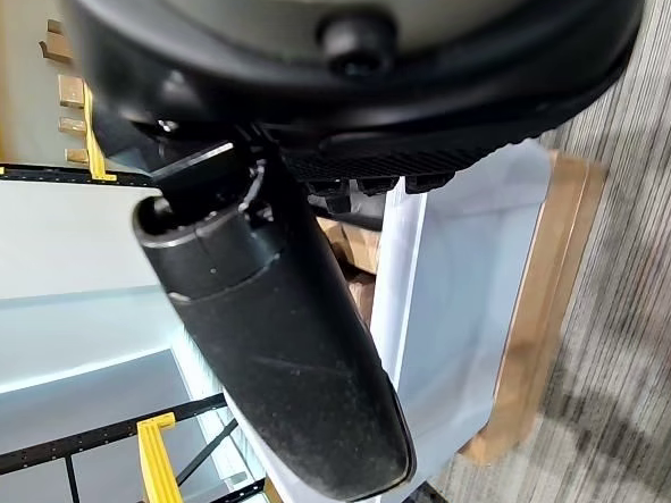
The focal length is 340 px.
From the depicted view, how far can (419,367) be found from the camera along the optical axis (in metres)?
0.325

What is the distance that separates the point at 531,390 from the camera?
1.880ft

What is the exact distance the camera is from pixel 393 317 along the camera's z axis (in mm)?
277

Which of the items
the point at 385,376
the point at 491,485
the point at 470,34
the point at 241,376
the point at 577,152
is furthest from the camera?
the point at 491,485

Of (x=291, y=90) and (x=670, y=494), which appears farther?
(x=670, y=494)

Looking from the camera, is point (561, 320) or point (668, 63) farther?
point (561, 320)

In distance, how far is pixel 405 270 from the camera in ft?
0.876

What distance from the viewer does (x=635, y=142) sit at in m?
0.498

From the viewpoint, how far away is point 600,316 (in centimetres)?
53.9

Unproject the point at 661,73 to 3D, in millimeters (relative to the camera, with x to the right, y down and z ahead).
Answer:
(446, -244, 472)

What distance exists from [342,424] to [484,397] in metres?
0.497

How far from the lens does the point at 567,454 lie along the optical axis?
1.908 ft

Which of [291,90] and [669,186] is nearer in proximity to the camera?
[291,90]

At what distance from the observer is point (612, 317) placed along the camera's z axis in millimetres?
526

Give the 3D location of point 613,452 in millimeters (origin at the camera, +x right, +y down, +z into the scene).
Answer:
(443, 321, 526)

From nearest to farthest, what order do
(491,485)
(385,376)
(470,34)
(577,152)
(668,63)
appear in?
1. (470,34)
2. (385,376)
3. (668,63)
4. (577,152)
5. (491,485)

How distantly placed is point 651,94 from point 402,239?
0.496 metres

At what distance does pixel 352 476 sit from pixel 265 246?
0.059 m

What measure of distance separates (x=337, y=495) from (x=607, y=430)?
2.191 feet

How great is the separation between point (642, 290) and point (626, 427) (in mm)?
217

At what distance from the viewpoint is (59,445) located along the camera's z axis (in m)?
0.787

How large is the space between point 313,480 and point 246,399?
3.3 centimetres

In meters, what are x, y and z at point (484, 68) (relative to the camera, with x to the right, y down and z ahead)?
(0.019, -0.023, 0.044)
